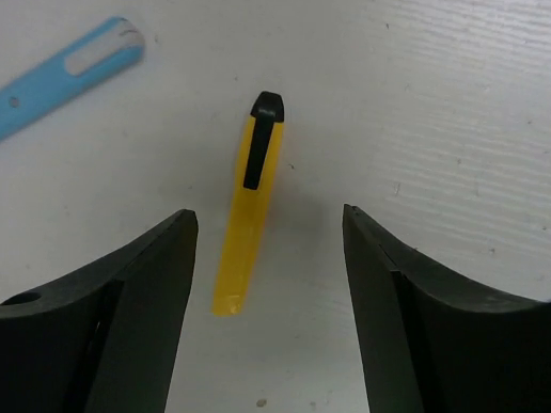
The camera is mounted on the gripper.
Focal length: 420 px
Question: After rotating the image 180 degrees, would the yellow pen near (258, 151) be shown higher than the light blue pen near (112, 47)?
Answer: Yes.

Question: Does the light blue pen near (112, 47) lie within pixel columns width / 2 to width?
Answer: No.

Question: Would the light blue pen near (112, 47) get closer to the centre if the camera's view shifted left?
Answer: Yes.

